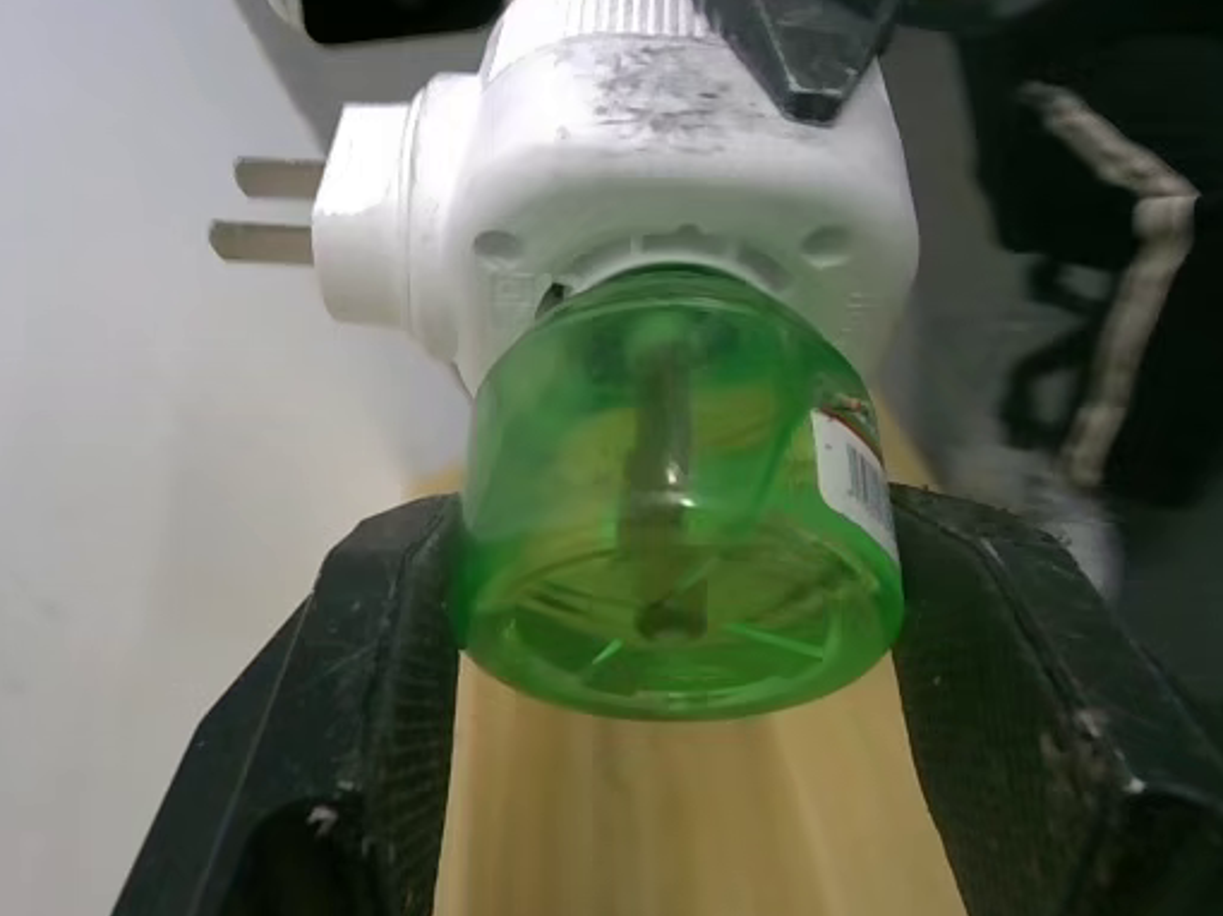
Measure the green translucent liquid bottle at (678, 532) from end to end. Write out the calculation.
Physical size ≈ 4.6 cm
Endpoints: (678, 269), (678, 718)
Size in the image = 718 - 269 = 449 px
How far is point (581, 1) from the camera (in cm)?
10.2
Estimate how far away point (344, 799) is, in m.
0.059
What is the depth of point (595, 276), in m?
0.092
